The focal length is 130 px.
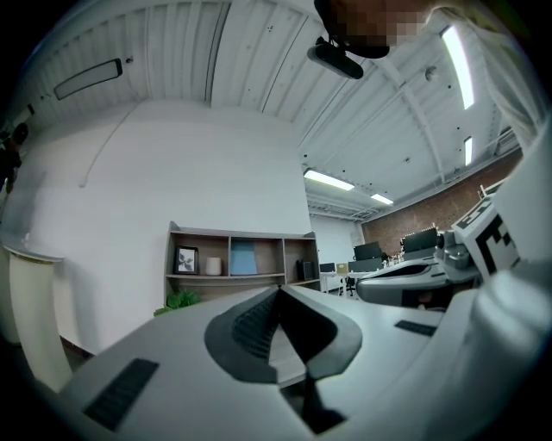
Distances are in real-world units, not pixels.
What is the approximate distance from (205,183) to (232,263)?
0.593 meters

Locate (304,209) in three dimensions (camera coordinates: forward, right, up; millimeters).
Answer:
(1103, 250, 105)

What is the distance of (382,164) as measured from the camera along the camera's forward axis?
7.654 ft

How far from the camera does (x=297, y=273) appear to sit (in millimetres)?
887

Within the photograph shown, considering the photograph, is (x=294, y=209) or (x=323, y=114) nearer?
(x=294, y=209)

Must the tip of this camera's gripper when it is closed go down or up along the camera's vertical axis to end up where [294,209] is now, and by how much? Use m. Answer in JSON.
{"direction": "up", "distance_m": 0.153}

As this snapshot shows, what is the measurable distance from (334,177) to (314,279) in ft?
6.349

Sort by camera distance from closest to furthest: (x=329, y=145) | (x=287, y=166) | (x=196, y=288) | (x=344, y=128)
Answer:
(x=196, y=288)
(x=287, y=166)
(x=344, y=128)
(x=329, y=145)

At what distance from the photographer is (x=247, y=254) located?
73.7 cm

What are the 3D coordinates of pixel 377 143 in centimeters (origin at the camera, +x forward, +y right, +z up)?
(182.3, 187.4, 145.5)

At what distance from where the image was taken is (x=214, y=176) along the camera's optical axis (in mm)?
876

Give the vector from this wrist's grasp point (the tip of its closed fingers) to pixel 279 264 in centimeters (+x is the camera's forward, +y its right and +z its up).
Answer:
(68.1, 1.2, -21.8)

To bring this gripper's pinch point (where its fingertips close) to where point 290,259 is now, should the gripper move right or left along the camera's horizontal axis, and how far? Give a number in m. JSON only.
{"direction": "right", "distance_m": 0.094}

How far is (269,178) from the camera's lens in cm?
106.0

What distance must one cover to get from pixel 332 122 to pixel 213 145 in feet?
5.641

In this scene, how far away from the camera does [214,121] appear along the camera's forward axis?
1.055 meters

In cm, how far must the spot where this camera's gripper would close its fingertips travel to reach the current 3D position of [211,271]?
63.2

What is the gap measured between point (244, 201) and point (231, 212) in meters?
0.122

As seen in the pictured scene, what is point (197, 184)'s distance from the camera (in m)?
0.810

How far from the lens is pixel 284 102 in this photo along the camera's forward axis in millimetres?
1302

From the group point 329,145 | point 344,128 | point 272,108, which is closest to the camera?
point 272,108

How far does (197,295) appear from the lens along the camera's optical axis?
1.968 ft

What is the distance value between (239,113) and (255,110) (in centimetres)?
27.3

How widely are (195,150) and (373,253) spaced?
10.646 feet

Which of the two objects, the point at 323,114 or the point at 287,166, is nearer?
the point at 287,166

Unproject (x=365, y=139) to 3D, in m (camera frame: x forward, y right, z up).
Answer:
(1.792, 1.568, 1.442)

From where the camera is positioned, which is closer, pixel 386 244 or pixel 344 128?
pixel 344 128
